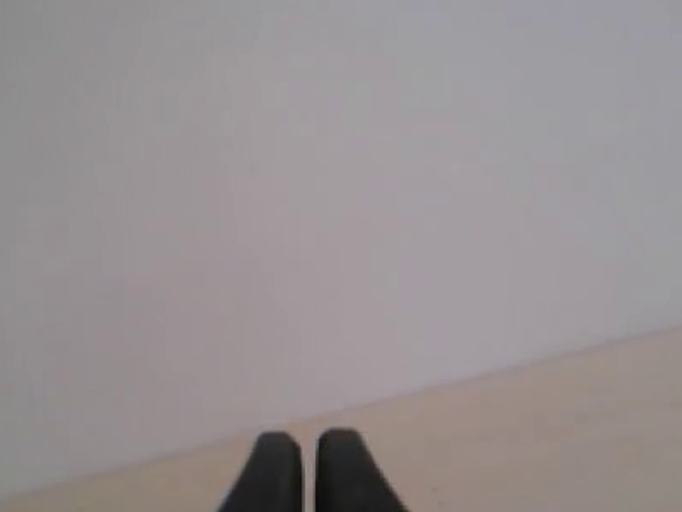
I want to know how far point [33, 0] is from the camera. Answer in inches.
23.3
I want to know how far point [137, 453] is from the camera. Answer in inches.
28.9
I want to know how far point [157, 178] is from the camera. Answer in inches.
25.2
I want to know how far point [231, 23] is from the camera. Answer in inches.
23.6
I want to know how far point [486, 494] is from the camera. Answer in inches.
21.6
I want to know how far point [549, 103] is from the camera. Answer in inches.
24.7
